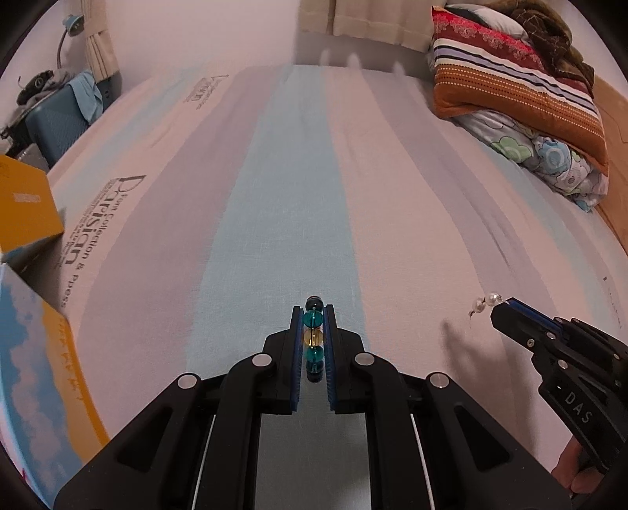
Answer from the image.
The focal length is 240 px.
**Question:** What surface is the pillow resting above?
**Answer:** A bed with a striped sheet

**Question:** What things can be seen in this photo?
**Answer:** A bed with a striped sheet, a striped pillow and folded fabrics, boxes at the left, two black grippers, and some beaded items held in them.

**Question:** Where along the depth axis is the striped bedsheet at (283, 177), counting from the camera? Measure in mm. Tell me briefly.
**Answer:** Close to 316mm.

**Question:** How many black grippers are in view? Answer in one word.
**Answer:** Two

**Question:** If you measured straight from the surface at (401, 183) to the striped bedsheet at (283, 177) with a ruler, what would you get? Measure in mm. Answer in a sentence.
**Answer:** It's about 174mm.

